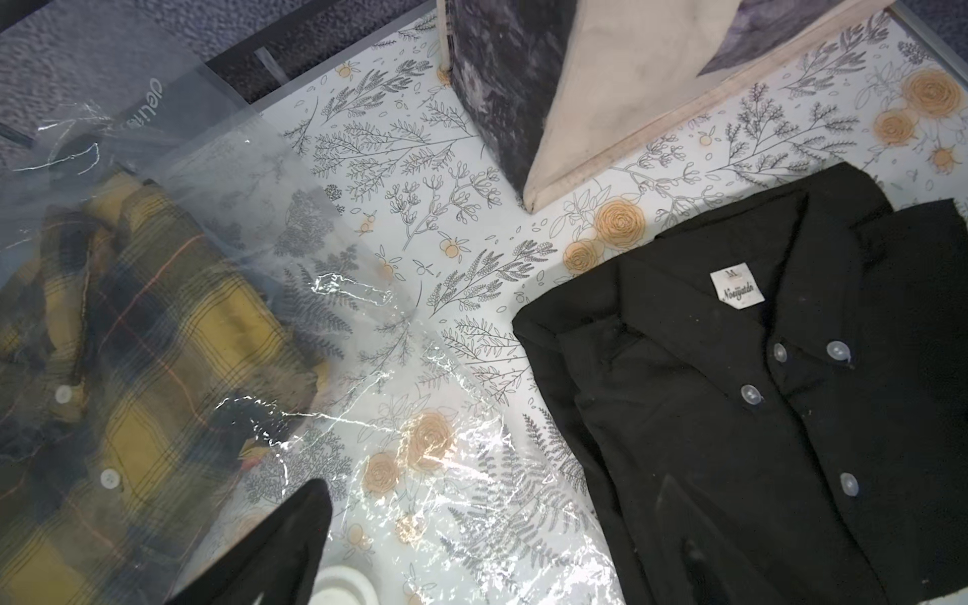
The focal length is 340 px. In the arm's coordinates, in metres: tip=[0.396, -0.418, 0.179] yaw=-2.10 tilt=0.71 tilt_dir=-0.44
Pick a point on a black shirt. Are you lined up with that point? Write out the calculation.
Black shirt: at (791, 490)
Going straight down, the gripper lands at: (505, 429)
Offset right in the picture ≈ 0.171 m
Offset up in the picture ≈ -0.030 m
Picture right, in the arm's axes = (cos(yaw), sin(yaw)) = (cos(-2.10), sin(-2.10)) = (-0.505, -0.863)
Picture up, in the arm's axes = (-sin(yaw), cos(yaw)) = (0.863, -0.505)
Move = offset right × picture right + offset up × picture up = 0.171 × (-0.505, -0.863) + (-0.030) × (0.863, -0.505) = (-0.112, -0.132) m
Goal = tip + move = (0.396, -0.418) + (-0.112, -0.132) = (0.284, -0.550) m
Length of the move = √((-0.112)² + (-0.132)²) = 0.173 m
Lined up (within 0.02 m)? 0.173 ≥ 0.02, so no
